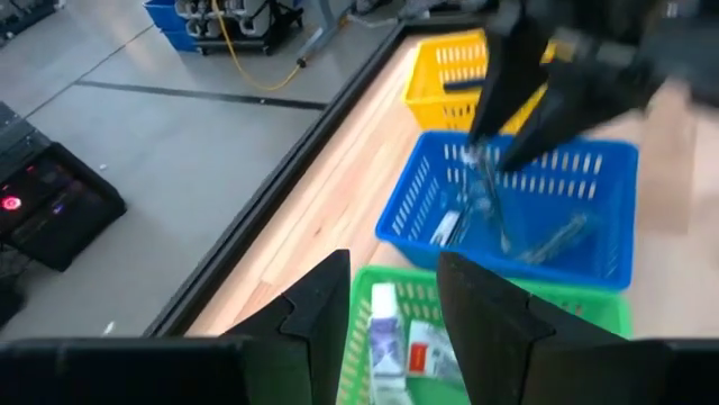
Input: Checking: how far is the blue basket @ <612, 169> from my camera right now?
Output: about 9.9 in
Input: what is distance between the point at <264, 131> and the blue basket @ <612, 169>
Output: about 79.3 in
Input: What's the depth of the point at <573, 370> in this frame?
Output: about 1.9 in
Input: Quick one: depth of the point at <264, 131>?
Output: about 82.0 in
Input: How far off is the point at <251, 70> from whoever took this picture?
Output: about 104.4 in
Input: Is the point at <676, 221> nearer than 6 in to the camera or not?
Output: no
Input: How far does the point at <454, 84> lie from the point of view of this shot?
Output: about 16.5 in
